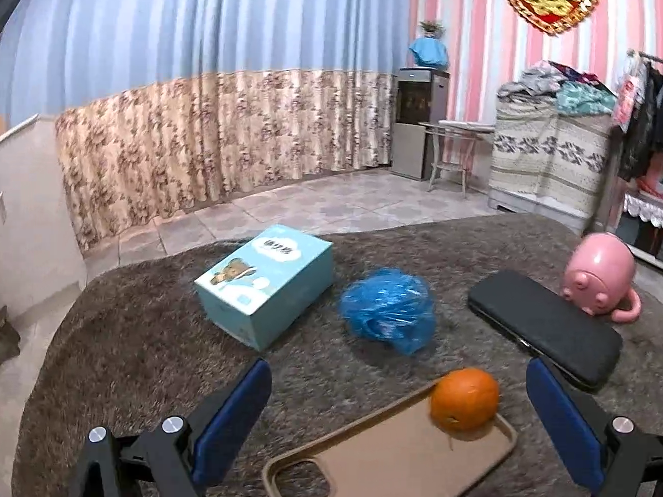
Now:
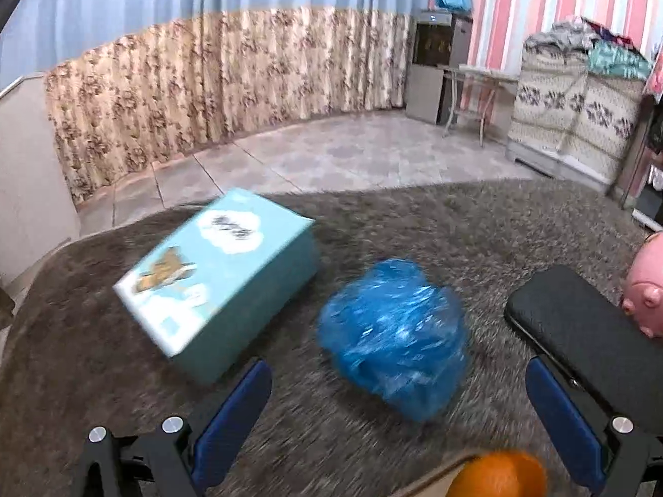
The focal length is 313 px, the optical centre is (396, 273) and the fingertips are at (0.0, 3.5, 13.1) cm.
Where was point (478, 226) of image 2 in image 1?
[446, 249]
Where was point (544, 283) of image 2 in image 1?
[494, 281]
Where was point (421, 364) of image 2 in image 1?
[406, 316]
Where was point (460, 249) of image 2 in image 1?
[432, 264]
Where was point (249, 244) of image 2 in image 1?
[292, 256]
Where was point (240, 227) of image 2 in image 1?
[283, 246]
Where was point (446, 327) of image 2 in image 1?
[421, 295]
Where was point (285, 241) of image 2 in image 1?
[316, 254]
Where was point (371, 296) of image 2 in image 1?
[373, 283]
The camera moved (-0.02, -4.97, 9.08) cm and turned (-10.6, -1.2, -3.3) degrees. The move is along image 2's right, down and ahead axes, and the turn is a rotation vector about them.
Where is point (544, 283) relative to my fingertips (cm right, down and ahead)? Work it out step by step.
Same point in image 1: (494, 281)
Lens distortion: small
With the camera's turn undone = (494, 281) rotated by (10.6, 1.2, 3.3) degrees = (503, 229)
Parallax in y = 229 − 283 = -54 px
Pixels from centre = 229 − 273 = -44 px
Depth = (focal length × move down − pixels from centre × move ahead) ÷ parallax = (313 × (-4.97) − (-44) × 9.08) ÷ (-54) = (-1555.61 − (-399.52)) ÷ (-54) = -1156.09 ÷ (-54) = 21.4 cm
Right of the camera ≈ 11.0 cm
Down from the camera ≈ 0.8 cm
Offset = (right, down, depth) − fingertips = (11.0, 0.8, 21.4) − (0.0, 3.5, 13.1) = (11.0, -2.7, 8.3) cm
Would closing now pinch that exact spot? no
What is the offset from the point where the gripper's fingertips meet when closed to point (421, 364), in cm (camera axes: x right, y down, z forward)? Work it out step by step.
Same point in image 1: (406, 316)
Lens distortion: small
With the camera's turn undone = (406, 316) rotated by (10.6, 1.2, 3.3) degrees = (412, 259)
Parallax in y = 259 − 364 = -105 px
Pixels from centre = 259 − 273 = -14 px
Depth = (focal length × move down − pixels from centre × move ahead) ÷ parallax = (313 × (-4.97) − (-14) × 9.08) ÷ (-105) = (-1555.61 − (-127.12)) ÷ (-105) = -1428.49 ÷ (-105) = 13.6 cm
Right of the camera ≈ 1.2 cm
Down from the camera ≈ 4.1 cm
Offset = (right, down, depth) − fingertips = (1.2, 4.1, 13.6) − (0.0, 3.5, 13.1) = (1.2, 0.6, 0.5) cm
Would closing now pinch that exact spot? yes
